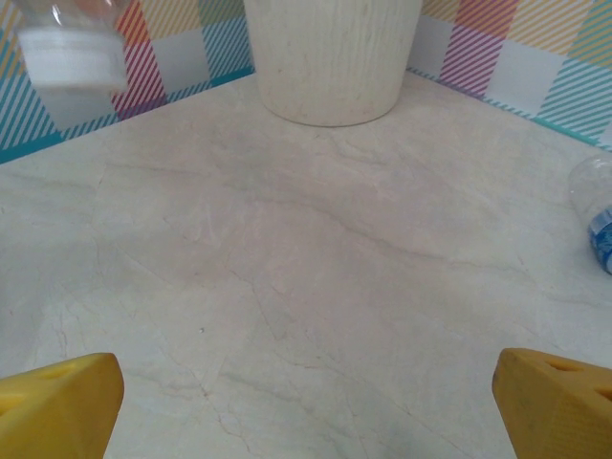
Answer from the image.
Which of the blue label at <600, 229> or the bottle at <71, 43> survives longer if the picture is cropped downward from its top?
the blue label
If you traced a finger across the picture starting from its right side, would it hit the bottle at <71, 43> after the blue label at <600, 229>?
yes
If this photo were converted to a disparity image with closer points shown lighter, which would be darker, the bottle at <71, 43> or the blue label at <600, 229>?
the blue label
Would the test x < width / 2 evaluate to true for the bottle at <71, 43>?
yes
With y measured upward from the image's bottom edge, is the y of the bottle at <71, 43> greater than the y of the blue label at <600, 229>?
yes
